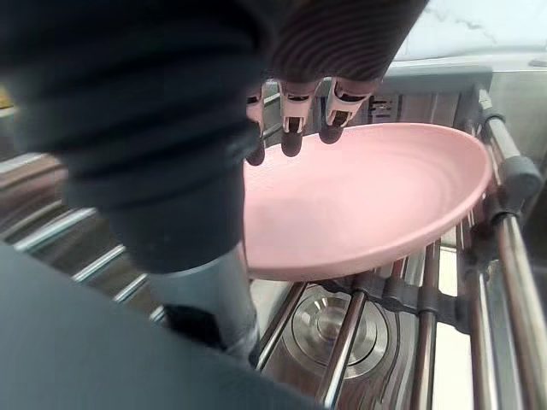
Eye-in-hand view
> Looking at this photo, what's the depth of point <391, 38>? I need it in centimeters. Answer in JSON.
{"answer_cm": 6.6}
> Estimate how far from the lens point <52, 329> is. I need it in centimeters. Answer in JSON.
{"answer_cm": 6.5}
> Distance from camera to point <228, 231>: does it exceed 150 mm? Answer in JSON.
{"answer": false}
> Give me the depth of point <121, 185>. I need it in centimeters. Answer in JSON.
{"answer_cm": 5.1}
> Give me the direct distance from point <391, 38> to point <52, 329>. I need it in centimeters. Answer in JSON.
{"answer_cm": 11.4}
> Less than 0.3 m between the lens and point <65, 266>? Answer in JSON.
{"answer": true}
